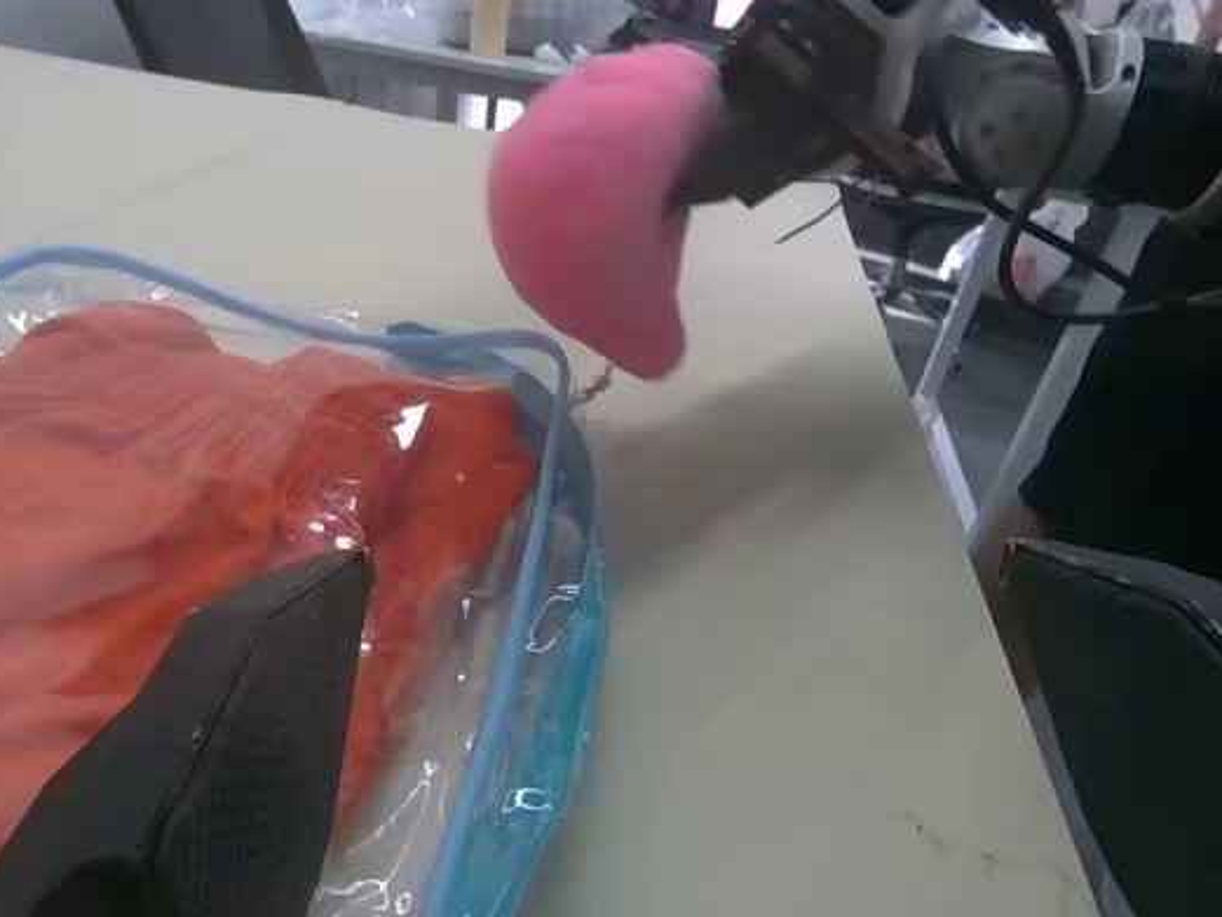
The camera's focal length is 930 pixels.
From the image, the width of the pink plush toy at (589, 242) is estimated at 60 mm.
The longest side of the pink plush toy at (589, 242) is approximately 84 mm.
In this image, the depth of the orange cloth at (48, 500) is roughly 192 mm.
The real-world distance between the orange cloth at (48, 500) and the pink plush toy at (589, 242) is approximately 149 mm.
The estimated depth of the pink plush toy at (589, 242) from the camera is 255 mm.
